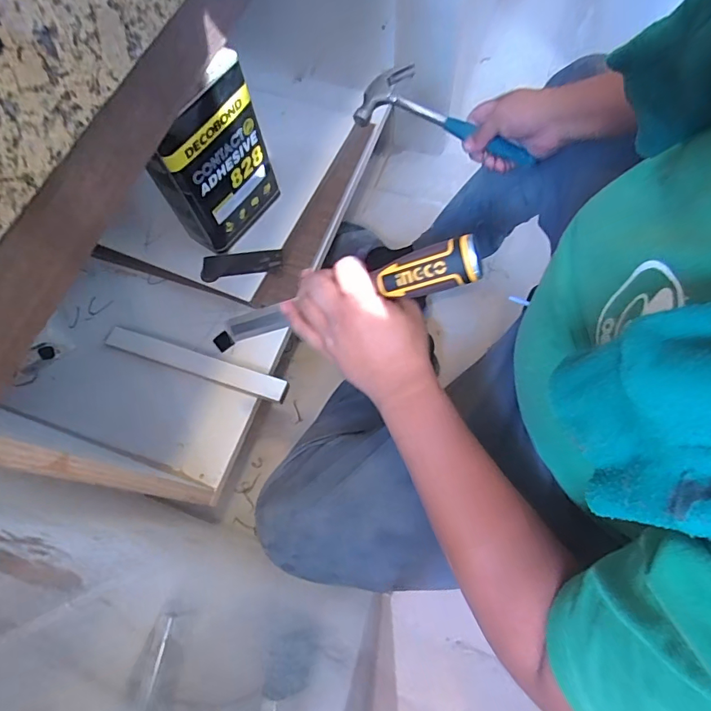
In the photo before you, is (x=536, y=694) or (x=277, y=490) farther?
(x=277, y=490)

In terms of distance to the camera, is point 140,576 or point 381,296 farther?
point 140,576

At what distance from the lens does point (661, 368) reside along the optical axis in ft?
0.546

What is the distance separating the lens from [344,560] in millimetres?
422

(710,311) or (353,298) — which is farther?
(353,298)

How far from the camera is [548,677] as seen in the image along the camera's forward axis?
0.943 ft

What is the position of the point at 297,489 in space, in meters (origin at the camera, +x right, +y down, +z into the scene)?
(-0.059, 0.136, 0.454)

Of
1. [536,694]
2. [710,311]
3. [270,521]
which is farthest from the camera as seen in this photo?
[270,521]

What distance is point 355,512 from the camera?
42.6 cm

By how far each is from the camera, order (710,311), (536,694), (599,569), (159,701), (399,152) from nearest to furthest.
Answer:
(710,311) → (599,569) → (536,694) → (159,701) → (399,152)

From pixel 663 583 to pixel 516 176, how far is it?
60.6cm

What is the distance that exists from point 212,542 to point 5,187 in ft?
2.203

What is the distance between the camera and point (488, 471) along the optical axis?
34.5 centimetres

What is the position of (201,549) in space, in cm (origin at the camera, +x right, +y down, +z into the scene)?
(-25.7, 32.5, 74.8)

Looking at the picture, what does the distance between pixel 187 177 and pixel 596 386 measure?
586 mm

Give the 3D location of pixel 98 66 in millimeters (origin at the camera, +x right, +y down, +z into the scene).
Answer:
(-143, -161, 249)

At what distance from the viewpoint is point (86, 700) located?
0.649 metres

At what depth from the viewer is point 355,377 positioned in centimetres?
39.1

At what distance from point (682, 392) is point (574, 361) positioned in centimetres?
6.2

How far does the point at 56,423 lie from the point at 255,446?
12.19 inches

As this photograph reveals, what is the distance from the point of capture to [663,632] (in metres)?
0.195

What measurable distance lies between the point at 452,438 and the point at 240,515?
21.21 inches

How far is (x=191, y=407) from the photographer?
704mm
